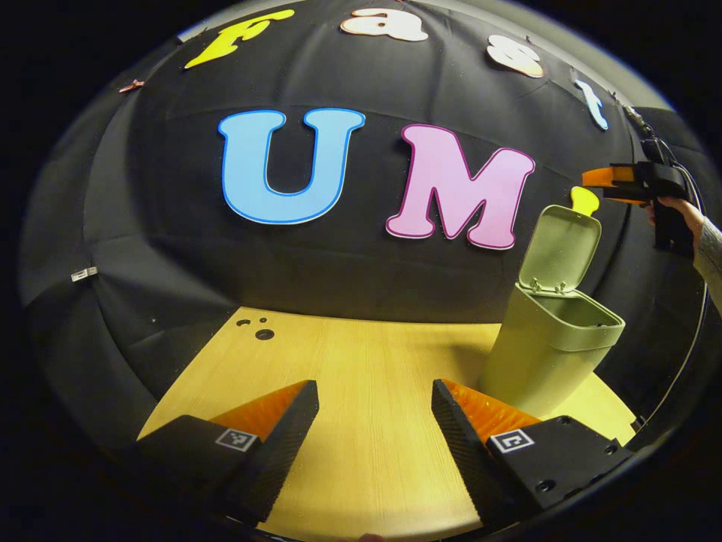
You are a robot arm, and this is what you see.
Question: Looking at this photo, what's the depth of the surface at (232, 391)?
A. 0.173 m
B. 0.260 m
C. 0.392 m
Answer: C

Question: Quick one: depth of the pale green garbage bin @ (550, 350)?
A. 0.163 m
B. 0.253 m
Answer: B

Question: How far into the scene is the light wooden table @ (354, 376), counting from the camera?
A. 0.234 m
B. 0.488 m
Answer: B

Question: So how far away from us is the surface at (369, 368) in this picture?
A. 0.516 m
B. 0.162 m
C. 0.923 m
D. 0.289 m
Answer: A

Question: I'd like the distance from the camera to the surface at (483, 405).
A. 0.144 m
B. 0.097 m
Answer: B

Question: Measure how far the pale green garbage bin @ (550, 350) and the light wooden table @ (354, 376) are from each other.
A. 0.247 m
B. 0.399 m
C. 0.644 m
Answer: B

